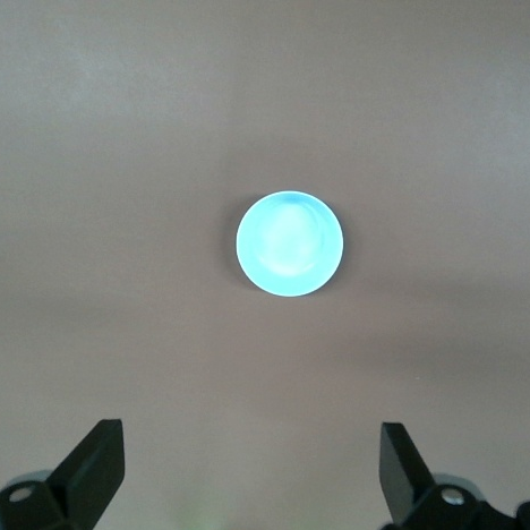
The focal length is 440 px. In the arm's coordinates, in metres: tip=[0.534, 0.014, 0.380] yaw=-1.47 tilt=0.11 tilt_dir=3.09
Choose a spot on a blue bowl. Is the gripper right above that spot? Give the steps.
Blue bowl: at (290, 245)
Going straight down, the gripper lands at: (277, 255)
Error right in the image: about 0.015 m
Error up in the image: about 0.012 m
Image right, in the arm's axes = (cos(yaw), sin(yaw)) = (cos(-1.47), sin(-1.47)) = (0.101, -0.995)
Image up, in the arm's axes = (-sin(yaw), cos(yaw)) = (0.995, 0.101)
Move = error right * image right + error up * image up = 0.015 * (0.101, -0.995) + 0.012 * (0.995, 0.101) = (0.013, -0.014) m
New position = tip + move = (0.534, 0.014) + (0.013, -0.014) = (0.547, 0.000) m
Distance to move = sqrt(0.013^2 + (-0.014)^2) = 0.019 m
Lined up (within 0.02 m)? 0.019 < 0.02, so yes
